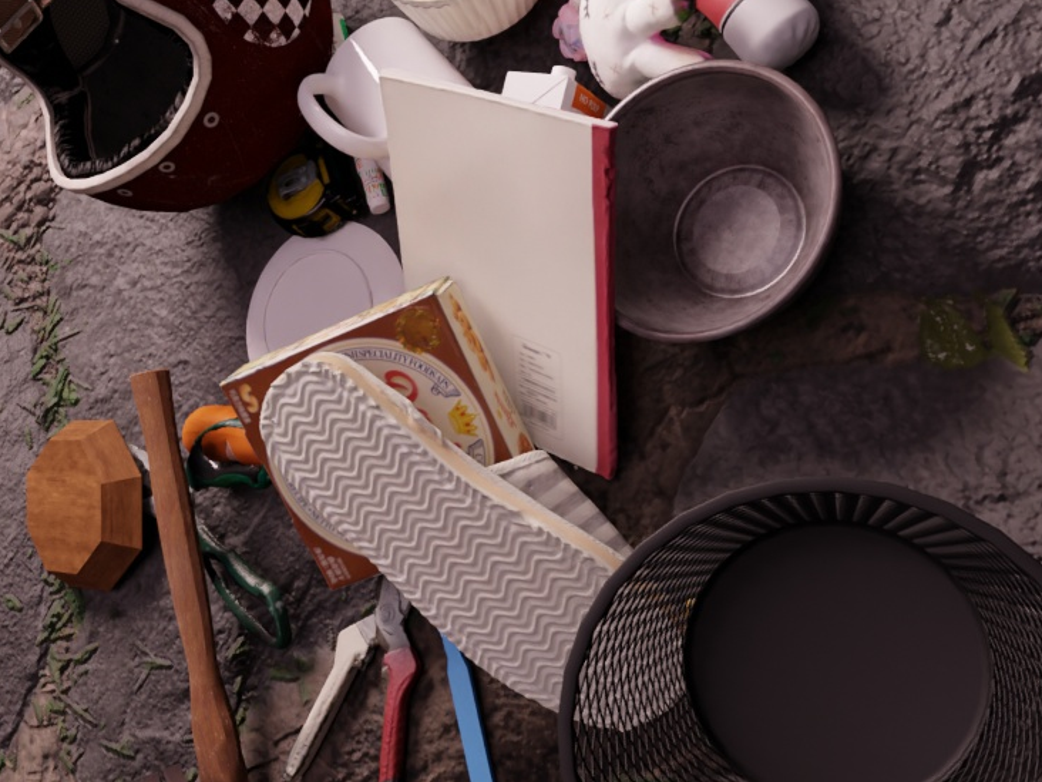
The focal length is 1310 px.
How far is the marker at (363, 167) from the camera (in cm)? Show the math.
Edge pixels: (335, 16), (384, 213)
Actual size across the view ≈ 13.4 cm
Apparent size = √((384 − 335)² + (213 − 16)²) = 203 px
Distance = focal length × actual size / apparent size = 1310 × 13.4 / 203 = 86.5 cm
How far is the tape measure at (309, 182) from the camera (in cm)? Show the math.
Edge pixels: (265, 191), (364, 191)
Actual size across the view ≈ 6.5 cm
Apparent size = 364 − 265 = 99 px
Distance = focal length × actual size / apparent size = 1310 × 6.5 / 99 = 86.0 cm
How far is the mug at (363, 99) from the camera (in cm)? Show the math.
Edge pixels: (430, 40), (327, 143)
Actual size across the view ≈ 8.9 cm
Apparent size = √((430 − 327)² + (143 − 40)²) = 146 px
Distance = focal length × actual size / apparent size = 1310 × 8.9 / 146 = 79.9 cm
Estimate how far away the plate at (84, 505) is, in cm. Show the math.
Edge pixels: (84, 420), (85, 589)
Actual size across the view ≈ 12.3 cm
Apparent size = √((85 − 84)² + (589 − 420)²) = 169 px
Distance = focal length × actual size / apparent size = 1310 × 12.3 / 169 = 95.3 cm
